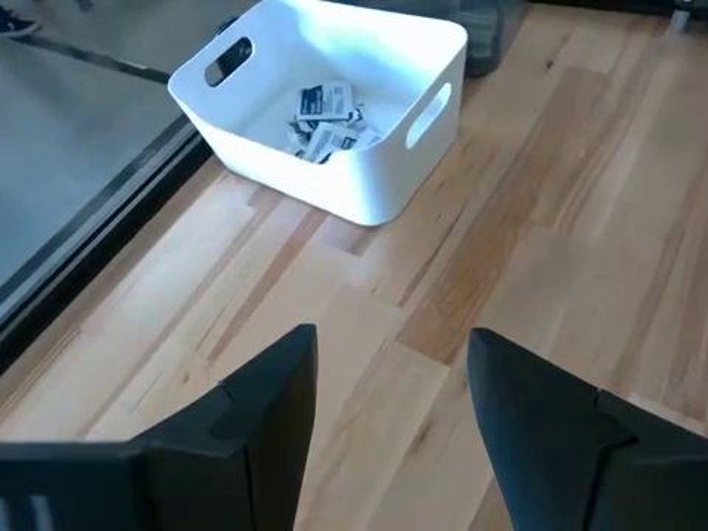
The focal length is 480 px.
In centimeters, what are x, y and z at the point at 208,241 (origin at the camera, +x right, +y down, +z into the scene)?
(-11.3, -1.9, 37.1)

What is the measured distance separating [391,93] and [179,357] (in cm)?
27.1

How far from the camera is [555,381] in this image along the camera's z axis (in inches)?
3.11

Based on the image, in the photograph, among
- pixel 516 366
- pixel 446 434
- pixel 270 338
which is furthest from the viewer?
pixel 270 338

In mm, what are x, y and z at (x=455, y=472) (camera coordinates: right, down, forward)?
(52, 106, 242)

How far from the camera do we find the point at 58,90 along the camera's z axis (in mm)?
2439

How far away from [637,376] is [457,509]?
0.389 ft

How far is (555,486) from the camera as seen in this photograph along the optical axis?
0.231 ft

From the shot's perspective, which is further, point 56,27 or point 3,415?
point 56,27

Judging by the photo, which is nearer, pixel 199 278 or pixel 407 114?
pixel 407 114

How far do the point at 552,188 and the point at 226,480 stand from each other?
333mm

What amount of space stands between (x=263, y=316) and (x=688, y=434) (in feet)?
0.916

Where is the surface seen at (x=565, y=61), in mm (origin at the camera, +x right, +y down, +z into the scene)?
(183, -177, 411)

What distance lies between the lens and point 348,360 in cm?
29.0

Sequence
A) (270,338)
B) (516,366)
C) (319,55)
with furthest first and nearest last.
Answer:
(319,55) > (270,338) > (516,366)

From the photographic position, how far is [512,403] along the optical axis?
8.4 centimetres

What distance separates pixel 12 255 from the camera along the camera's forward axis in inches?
69.20

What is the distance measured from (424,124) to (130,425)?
0.881 feet

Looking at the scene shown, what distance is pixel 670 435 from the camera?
6.2cm

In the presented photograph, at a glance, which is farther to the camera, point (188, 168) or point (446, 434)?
point (188, 168)

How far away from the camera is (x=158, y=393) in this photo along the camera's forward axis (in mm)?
304

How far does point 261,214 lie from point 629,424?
0.337m

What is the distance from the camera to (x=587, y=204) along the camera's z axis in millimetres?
321
